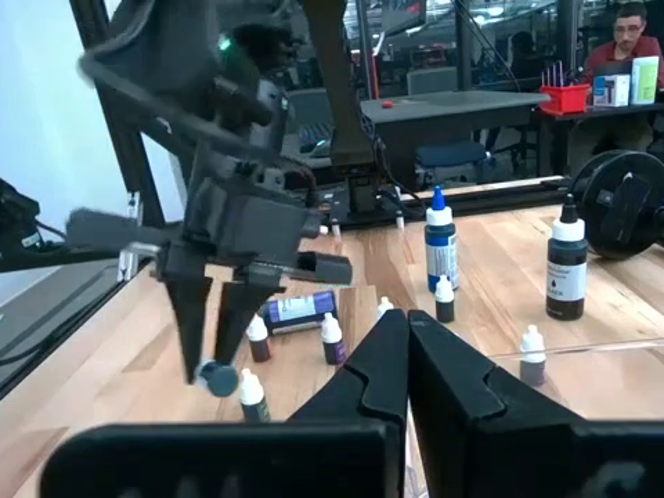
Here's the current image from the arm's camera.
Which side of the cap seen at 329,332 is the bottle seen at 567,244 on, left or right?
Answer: right
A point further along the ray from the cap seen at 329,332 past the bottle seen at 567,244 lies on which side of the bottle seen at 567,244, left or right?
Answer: right
